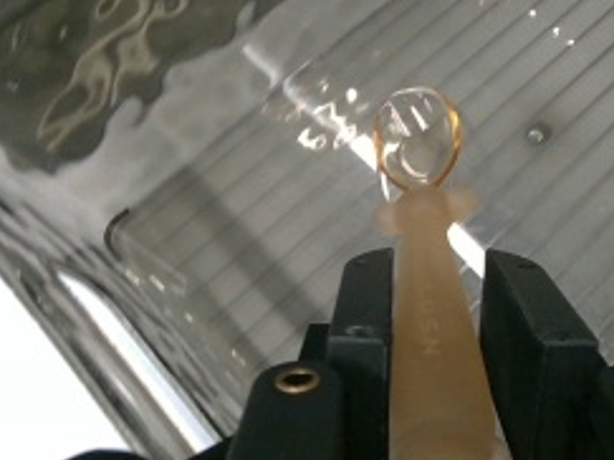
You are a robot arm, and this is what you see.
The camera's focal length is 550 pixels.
From where the camera is, is the surface at column 41, row 102 the more distant one compared to the surface at column 481, row 107? True or false?
false
From where the camera is, is the surface at column 420, row 400 the more distant one compared to the surface at column 193, row 11? True or false?
false
From where the camera is, is the surface at column 554, row 165 the more distant one compared to the surface at column 253, row 458? True or false?
true
